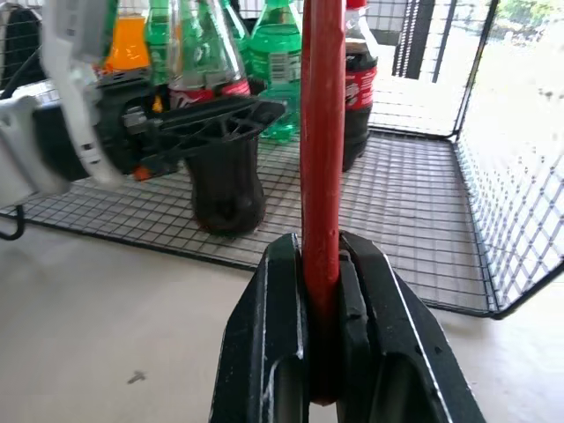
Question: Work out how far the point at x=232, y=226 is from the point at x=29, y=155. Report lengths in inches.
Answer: Around 5.3 in

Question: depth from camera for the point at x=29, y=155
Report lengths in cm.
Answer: Around 20.6 cm

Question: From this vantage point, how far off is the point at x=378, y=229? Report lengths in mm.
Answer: Around 269 mm

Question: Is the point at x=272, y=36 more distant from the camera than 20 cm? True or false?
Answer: True

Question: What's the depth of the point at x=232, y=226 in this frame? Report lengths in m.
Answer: Around 0.257 m

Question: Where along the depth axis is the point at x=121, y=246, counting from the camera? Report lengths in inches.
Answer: Around 10.2 in

